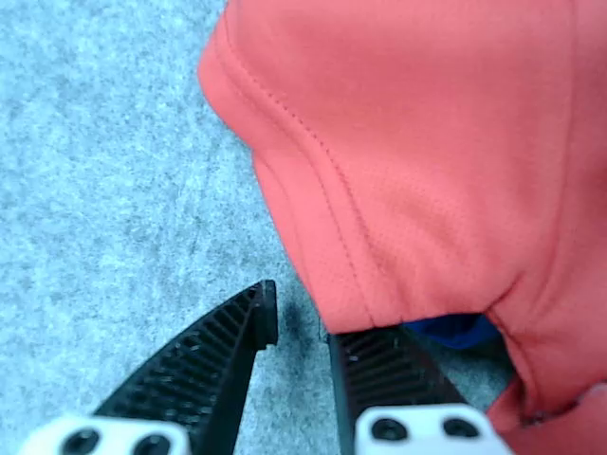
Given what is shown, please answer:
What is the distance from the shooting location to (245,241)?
13.6 centimetres

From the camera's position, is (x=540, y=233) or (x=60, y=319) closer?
(x=540, y=233)

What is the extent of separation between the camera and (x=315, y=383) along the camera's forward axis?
5.11 inches

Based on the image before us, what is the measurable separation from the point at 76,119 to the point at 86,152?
0.48 inches

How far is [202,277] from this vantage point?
0.138 metres

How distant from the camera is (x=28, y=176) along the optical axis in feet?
0.494

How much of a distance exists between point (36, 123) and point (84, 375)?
0.289ft

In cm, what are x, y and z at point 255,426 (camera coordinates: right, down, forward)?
(-1.1, 6.2, 13.3)

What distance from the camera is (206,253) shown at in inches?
5.45

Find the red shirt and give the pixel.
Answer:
[427,171]

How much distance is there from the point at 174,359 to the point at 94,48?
0.377ft

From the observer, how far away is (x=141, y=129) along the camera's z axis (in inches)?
5.70

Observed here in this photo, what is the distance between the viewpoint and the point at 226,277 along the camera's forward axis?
13.7 centimetres

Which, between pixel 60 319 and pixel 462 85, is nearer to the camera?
pixel 462 85

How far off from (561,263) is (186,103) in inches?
4.54

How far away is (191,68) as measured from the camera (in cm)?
14.3

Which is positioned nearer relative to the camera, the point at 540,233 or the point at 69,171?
the point at 540,233

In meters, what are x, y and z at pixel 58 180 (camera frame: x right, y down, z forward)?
(-0.080, -0.014, 0.149)
